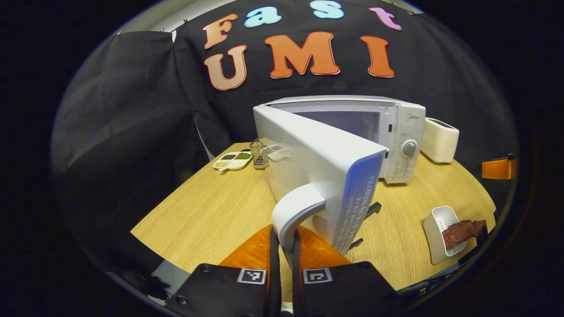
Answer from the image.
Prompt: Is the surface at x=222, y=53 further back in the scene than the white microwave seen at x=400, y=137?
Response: Yep.

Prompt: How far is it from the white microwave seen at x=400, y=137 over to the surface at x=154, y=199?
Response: 114 cm.

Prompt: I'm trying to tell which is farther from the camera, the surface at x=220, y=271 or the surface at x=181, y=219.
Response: The surface at x=181, y=219.

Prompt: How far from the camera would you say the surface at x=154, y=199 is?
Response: 66 cm.

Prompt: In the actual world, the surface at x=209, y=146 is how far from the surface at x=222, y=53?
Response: 76 cm.

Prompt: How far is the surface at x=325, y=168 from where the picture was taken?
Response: 10 cm.

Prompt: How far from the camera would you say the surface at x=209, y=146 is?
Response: 107 cm.

